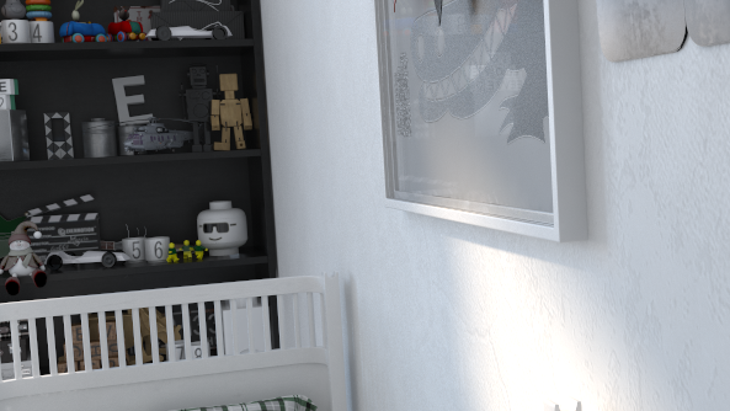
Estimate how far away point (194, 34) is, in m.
3.01
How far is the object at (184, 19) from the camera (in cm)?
326.0
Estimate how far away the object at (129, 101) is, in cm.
322.1
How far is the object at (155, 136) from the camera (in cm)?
309.6
